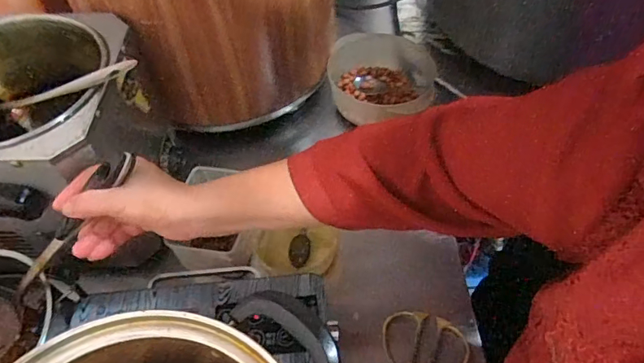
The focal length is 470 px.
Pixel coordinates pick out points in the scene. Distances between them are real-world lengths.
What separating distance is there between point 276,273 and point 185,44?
29.9 centimetres

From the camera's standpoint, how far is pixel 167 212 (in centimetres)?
41.1

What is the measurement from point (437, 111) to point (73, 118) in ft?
1.097

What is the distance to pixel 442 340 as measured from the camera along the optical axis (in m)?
0.545

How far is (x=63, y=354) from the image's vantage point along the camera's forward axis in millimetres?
370

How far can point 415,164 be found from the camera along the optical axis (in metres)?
0.378

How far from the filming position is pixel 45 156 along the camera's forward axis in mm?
423

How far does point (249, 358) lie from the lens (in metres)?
0.363

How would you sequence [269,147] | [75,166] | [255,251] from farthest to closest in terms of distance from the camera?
[269,147], [255,251], [75,166]

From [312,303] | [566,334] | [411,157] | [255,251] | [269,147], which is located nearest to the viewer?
[566,334]

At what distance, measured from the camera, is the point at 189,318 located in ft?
1.225

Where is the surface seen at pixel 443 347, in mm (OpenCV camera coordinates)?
(139, 189, 542)

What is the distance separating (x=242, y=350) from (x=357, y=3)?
0.675 m

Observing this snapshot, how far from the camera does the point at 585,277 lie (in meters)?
0.264

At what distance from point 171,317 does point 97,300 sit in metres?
0.210

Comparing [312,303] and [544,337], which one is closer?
[544,337]

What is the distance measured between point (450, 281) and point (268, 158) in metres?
0.327

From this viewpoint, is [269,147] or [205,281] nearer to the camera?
[205,281]

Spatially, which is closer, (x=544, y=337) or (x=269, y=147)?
(x=544, y=337)

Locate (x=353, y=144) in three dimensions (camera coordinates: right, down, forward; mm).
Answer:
(27, -32, 403)

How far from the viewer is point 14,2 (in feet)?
2.769

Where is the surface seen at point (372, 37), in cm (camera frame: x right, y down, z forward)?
(7.8, -22.6, 72.8)

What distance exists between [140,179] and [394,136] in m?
0.229
